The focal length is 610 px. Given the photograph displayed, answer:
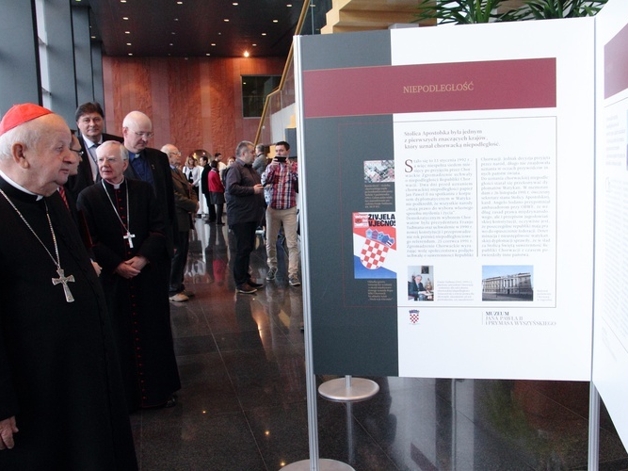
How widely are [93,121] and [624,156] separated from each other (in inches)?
135

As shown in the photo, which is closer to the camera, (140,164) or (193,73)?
(140,164)

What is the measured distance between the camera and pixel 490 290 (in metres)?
2.36

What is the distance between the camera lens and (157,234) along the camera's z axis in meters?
3.68

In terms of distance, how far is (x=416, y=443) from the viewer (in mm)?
3152

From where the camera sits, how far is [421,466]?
2894 mm

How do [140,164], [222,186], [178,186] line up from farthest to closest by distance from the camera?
[222,186]
[178,186]
[140,164]

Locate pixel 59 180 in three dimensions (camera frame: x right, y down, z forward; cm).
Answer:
(-86, -19, 210)

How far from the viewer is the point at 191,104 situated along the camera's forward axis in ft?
73.4

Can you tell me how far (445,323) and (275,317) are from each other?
11.8 ft

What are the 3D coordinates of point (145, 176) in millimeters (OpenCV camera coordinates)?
(-1192, -417, 4379)

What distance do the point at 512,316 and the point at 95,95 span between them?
1913cm

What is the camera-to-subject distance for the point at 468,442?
3133 mm

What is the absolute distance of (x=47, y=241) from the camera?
6.88 ft

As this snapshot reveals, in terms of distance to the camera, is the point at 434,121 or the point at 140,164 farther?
the point at 140,164

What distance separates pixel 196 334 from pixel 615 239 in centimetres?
414

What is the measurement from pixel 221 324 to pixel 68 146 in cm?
377

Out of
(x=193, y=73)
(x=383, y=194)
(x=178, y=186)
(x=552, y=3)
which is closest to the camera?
(x=383, y=194)

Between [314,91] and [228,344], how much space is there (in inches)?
124

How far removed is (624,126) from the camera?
1724mm

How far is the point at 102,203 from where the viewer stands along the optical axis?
139 inches

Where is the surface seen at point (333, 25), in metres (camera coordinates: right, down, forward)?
(0.25, -2.68, 7.85)
